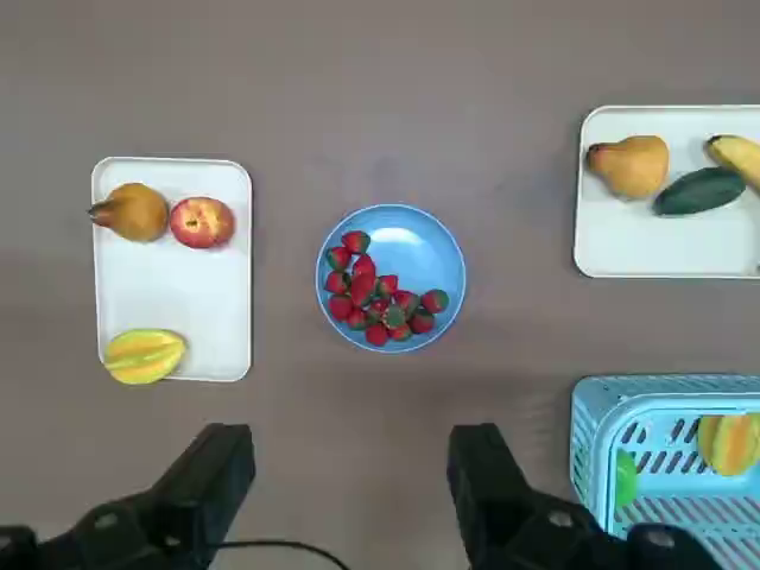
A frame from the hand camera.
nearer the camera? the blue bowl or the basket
The basket
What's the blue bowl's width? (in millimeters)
Around 199 millimetres
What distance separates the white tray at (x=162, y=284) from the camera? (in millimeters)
Around 646 millimetres
